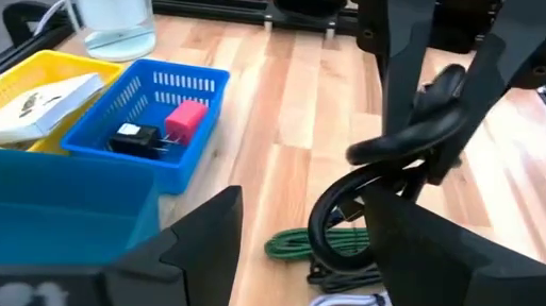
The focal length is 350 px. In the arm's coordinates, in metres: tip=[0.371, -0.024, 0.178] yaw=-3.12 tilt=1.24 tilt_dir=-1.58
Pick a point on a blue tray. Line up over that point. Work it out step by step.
Blue tray: pixel (32, 208)
Going straight down, the gripper lands at: (305, 209)
Gap right in the picture ≈ -0.216 m
Gap up in the picture ≈ 0.130 m
Picture right, in the arm's axes = (cos(yaw), sin(yaw)) = (cos(-3.12), sin(-3.12)) = (-1.000, -0.022)
Picture up, in the arm's axes = (-sin(yaw), cos(yaw)) = (0.022, -1.000)
Move = gap right × picture right + gap up × picture up = -0.216 × (-1.000, -0.022) + 0.130 × (0.022, -1.000) = (0.219, -0.125) m
Target = tip + move = (0.371, -0.024) + (0.219, -0.125) = (0.590, -0.149) m
Length of the move = √(0.219² + (-0.125)²) = 0.252 m
Already lined up (within 0.02 m)? 0.252 ≥ 0.02, so no
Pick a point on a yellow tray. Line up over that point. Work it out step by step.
Yellow tray: pixel (51, 67)
Going straight down, the gripper lands at: (305, 209)
Gap right in the picture ≈ -0.265 m
Gap up in the picture ≈ 0.298 m
Picture right, in the arm's axes = (cos(yaw), sin(yaw)) = (cos(-3.12), sin(-3.12)) = (-1.000, -0.022)
Picture up, in the arm's axes = (-sin(yaw), cos(yaw)) = (0.022, -1.000)
Move = gap right × picture right + gap up × picture up = -0.265 × (-1.000, -0.022) + 0.298 × (0.022, -1.000) = (0.272, -0.292) m
Target = tip + move = (0.371, -0.024) + (0.272, -0.292) = (0.643, -0.316) m
Length of the move = √(0.272² + (-0.292)²) = 0.399 m
Already lined up (within 0.02 m)? 0.399 ≥ 0.02, so no
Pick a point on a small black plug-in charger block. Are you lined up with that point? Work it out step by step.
Small black plug-in charger block: pixel (134, 141)
Going straight down, the gripper lands at: (305, 209)
Gap right in the picture ≈ -0.135 m
Gap up in the picture ≈ 0.185 m
Picture right, in the arm's axes = (cos(yaw), sin(yaw)) = (cos(-3.12), sin(-3.12)) = (-1.000, -0.022)
Picture up, in the arm's axes = (-sin(yaw), cos(yaw)) = (0.022, -1.000)
Move = gap right × picture right + gap up × picture up = -0.135 × (-1.000, -0.022) + 0.185 × (0.022, -1.000) = (0.139, -0.182) m
Target = tip + move = (0.371, -0.024) + (0.139, -0.182) = (0.510, -0.206) m
Length of the move = √(0.139² + (-0.182)²) = 0.229 m
Lined up (within 0.02 m)? 0.229 ≥ 0.02, so no
